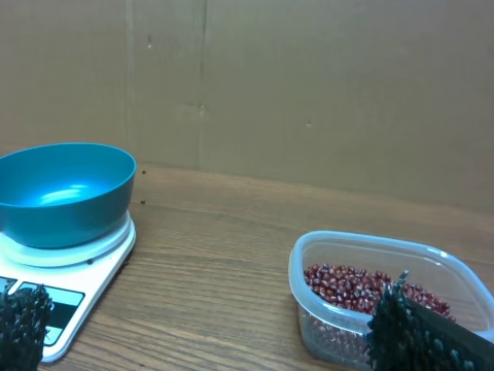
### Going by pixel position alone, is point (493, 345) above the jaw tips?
No

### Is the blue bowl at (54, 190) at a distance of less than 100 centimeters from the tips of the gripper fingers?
Yes

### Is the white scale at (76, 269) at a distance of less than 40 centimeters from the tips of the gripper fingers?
Yes

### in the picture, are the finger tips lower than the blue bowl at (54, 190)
Yes

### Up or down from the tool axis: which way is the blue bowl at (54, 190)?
Down

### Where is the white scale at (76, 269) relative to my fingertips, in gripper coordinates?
14.2 centimeters to the left / 14.9 centimeters down / 20.0 centimeters forward

